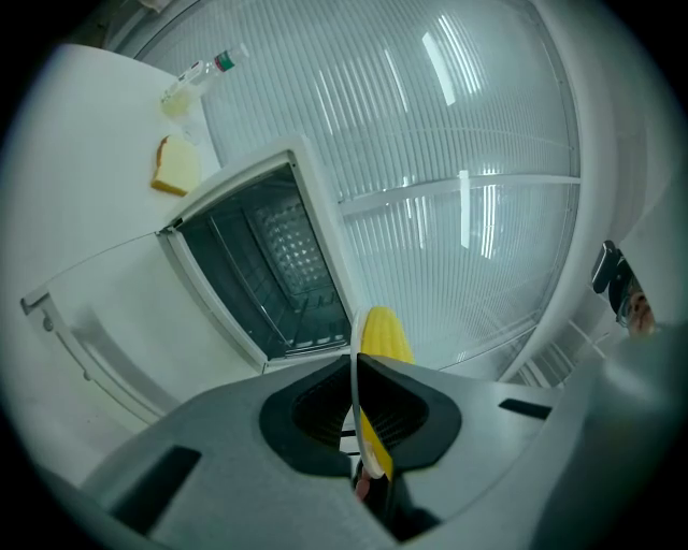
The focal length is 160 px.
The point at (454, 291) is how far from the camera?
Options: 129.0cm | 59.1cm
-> 59.1cm
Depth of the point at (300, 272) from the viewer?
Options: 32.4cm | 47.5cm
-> 47.5cm
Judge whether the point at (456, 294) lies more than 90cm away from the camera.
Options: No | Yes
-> No
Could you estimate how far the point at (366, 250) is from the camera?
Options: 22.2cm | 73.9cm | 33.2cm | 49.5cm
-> 49.5cm
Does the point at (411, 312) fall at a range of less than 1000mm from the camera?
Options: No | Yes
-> Yes
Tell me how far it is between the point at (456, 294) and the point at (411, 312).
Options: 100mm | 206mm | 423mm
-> 206mm
